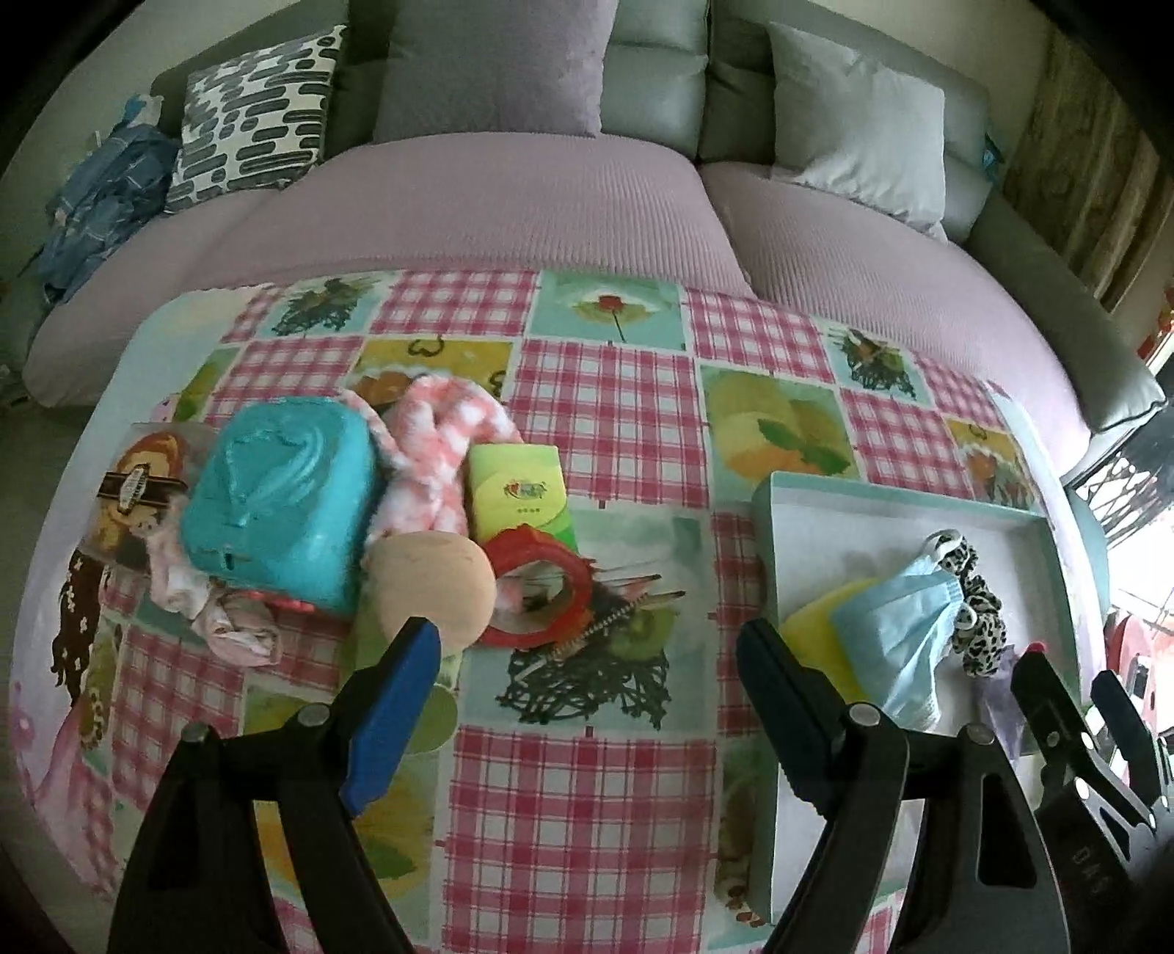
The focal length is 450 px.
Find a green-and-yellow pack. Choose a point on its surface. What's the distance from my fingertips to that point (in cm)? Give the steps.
Where the fingertips would meet: pixel (584, 622), depth ~ 13.1 cm
Green-and-yellow pack: pixel (517, 492), depth ~ 21.0 cm
Ahead = object depth - fingertip depth = 21.0 - 13.1 = 7.9 cm
Right of the fingertips ~ -3.1 cm
Down from the fingertips ~ -4.1 cm
Total distance = sqrt(ahead**2 + right**2 + down**2) = sqrt(7.9**2 + (-3.1)**2 + (-4.1)**2) = 9.4 cm
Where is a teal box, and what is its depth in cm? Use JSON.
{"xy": [282, 500], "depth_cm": 13.9}
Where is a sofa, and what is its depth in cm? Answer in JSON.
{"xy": [513, 197], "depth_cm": 42.8}
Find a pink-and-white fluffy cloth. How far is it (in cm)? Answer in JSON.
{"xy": [434, 456], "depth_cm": 18.0}
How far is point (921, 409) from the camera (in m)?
0.310
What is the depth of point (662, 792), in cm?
17.6
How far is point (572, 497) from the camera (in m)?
0.247
